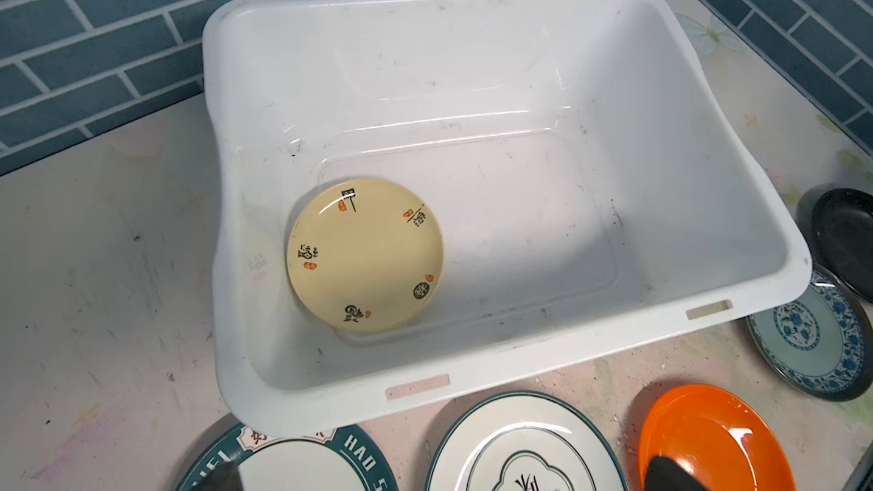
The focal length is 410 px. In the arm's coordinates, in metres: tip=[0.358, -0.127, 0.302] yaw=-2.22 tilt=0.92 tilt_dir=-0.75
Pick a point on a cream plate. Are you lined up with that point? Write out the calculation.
Cream plate: at (365, 246)
Where the gripper would land, going straight down: (391, 458)
Error right in the image: about -0.035 m
Error up in the image: about 0.178 m
Image right, in the arm's axes = (cos(yaw), sin(yaw)) = (cos(-2.22), sin(-2.22)) = (-0.605, -0.797)
Image up, in the arm's axes = (-sin(yaw), cos(yaw)) = (0.797, -0.605)
Move = error right * image right + error up * image up = -0.035 * (-0.605, -0.797) + 0.178 * (0.797, -0.605) = (0.163, -0.080) m
Goal = tip + move = (0.358, -0.127) + (0.163, -0.080) = (0.521, -0.207) m
Distance to move = sqrt(0.163^2 + (-0.080)^2) = 0.182 m
Lined up (within 0.02 m)? 0.182 >= 0.02, so no
